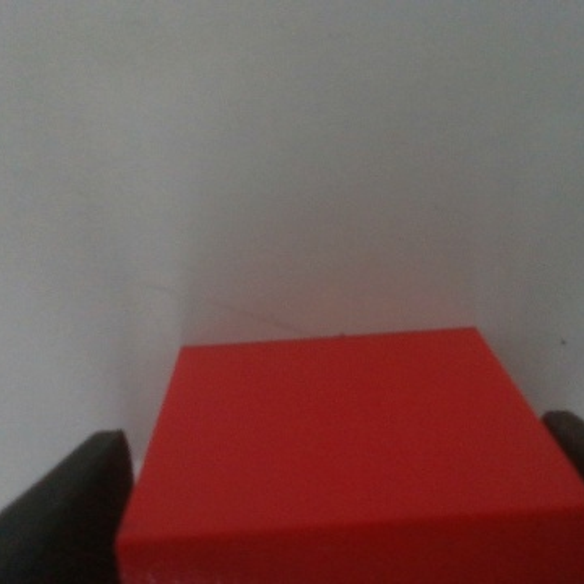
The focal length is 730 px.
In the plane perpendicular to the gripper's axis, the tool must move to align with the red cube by 0.1 cm to the right and 2.0 cm up.
